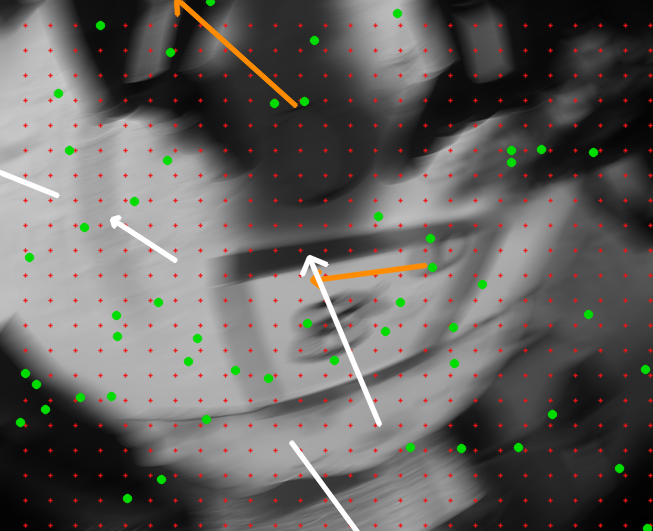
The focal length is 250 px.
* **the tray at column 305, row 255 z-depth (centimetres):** 16
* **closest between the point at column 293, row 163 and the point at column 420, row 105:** point at column 420, row 105
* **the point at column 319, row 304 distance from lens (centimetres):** 21
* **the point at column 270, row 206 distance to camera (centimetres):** 16
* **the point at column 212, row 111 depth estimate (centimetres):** 7
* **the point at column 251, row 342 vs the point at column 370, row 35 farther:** point at column 251, row 342
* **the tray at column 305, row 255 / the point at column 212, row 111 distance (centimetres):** 11
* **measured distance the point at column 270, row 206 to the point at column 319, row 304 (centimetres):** 10
